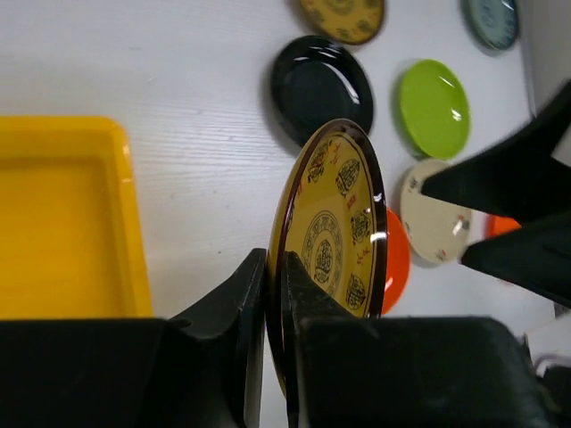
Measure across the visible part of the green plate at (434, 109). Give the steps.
Physical span ≈ 14.9 cm
Edges: (419, 61), (450, 157)
Span in pixels = √((450 - 419)² + (157 - 61)²) = 101 px
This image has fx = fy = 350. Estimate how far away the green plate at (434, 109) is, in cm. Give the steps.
Depth = focal length × physical span / span in pixels = 350 × 14.9 / 101 = 51.6 cm
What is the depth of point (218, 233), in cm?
36.0
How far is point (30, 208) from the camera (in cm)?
28.7
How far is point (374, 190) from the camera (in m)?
0.224
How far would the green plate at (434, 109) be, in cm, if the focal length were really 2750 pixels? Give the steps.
Depth = focal length × physical span / span in pixels = 2750 × 14.9 / 101 = 405.7 cm
